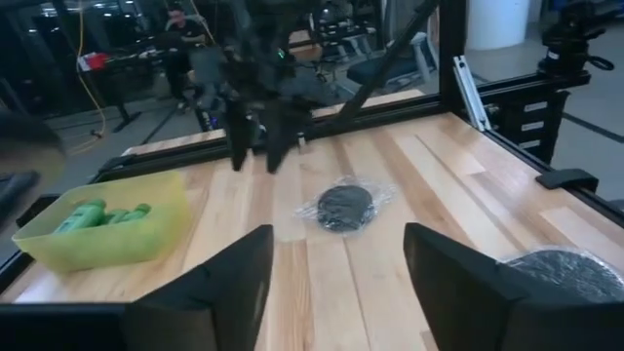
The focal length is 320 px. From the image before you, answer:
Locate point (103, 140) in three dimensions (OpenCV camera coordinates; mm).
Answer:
(-2438, -440, 3636)

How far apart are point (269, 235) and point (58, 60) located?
5.267 metres

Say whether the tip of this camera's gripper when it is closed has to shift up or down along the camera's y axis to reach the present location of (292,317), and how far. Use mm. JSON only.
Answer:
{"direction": "down", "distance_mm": 113}

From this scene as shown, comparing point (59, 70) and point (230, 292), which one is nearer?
point (230, 292)

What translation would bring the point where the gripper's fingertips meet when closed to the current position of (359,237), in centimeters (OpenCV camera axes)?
(4.4, 5.1, 26.9)

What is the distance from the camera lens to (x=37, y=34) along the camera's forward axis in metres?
3.825

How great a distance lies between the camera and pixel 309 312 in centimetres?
30.0

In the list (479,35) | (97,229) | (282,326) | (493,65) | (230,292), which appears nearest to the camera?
(230,292)

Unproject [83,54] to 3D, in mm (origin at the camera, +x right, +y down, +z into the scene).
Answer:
(-2871, -1553, 3891)

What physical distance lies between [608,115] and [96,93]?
17.966ft

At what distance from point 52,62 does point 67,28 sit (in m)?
0.521

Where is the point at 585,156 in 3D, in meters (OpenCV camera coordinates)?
(1.679, -0.138, 1.931)

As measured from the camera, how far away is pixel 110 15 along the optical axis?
3.818 metres

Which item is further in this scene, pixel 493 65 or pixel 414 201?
pixel 493 65

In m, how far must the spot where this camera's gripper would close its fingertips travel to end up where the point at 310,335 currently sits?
0.208

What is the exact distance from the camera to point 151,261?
0.410 meters

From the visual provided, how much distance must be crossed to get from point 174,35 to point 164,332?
475.2 cm

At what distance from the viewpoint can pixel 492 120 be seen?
2.210ft

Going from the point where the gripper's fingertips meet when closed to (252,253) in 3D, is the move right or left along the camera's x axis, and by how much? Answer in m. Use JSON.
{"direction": "left", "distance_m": 0.026}

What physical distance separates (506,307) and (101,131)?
15.811 feet

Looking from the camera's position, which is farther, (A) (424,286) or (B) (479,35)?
(B) (479,35)

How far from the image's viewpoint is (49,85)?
407.6cm

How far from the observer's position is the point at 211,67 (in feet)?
1.039

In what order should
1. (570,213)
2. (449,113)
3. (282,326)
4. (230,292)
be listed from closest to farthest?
(230,292) < (282,326) < (570,213) < (449,113)

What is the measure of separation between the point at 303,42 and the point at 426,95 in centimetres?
144.8

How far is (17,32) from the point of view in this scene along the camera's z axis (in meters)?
3.789

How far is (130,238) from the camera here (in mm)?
390
